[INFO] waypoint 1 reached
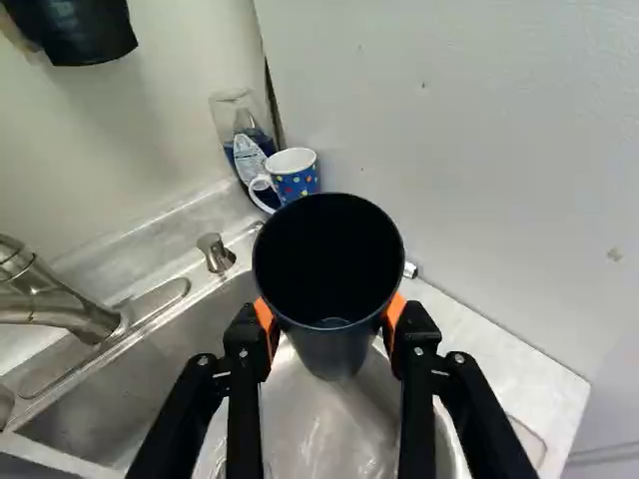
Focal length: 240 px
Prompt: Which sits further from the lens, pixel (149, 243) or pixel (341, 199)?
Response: pixel (149, 243)

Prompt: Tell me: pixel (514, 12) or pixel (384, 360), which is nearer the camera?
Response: pixel (514, 12)

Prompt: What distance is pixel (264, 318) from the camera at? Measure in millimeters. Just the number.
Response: 145

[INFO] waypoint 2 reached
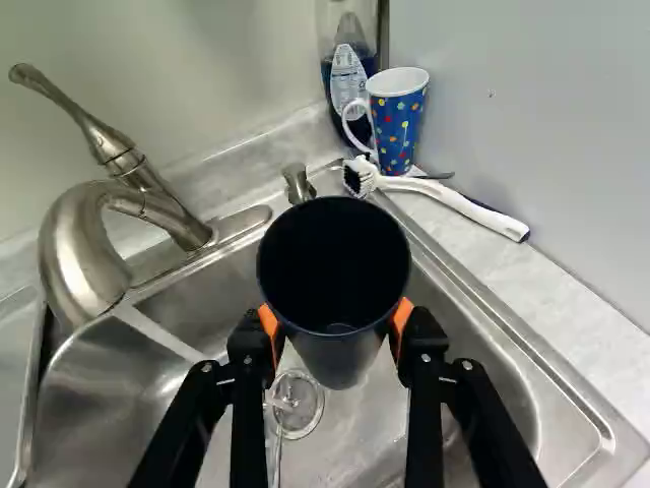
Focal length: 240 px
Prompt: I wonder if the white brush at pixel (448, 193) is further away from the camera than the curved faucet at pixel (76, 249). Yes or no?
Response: yes

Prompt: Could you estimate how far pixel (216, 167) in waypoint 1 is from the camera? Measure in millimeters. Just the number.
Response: 469

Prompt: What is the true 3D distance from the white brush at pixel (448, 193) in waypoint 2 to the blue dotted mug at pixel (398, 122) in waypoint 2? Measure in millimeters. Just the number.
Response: 128

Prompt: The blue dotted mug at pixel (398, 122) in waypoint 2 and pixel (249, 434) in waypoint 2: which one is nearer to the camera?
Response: pixel (249, 434) in waypoint 2

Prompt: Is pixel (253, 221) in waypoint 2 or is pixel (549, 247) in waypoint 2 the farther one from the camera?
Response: pixel (253, 221) in waypoint 2

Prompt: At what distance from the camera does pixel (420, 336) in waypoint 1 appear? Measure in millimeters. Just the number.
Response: 121

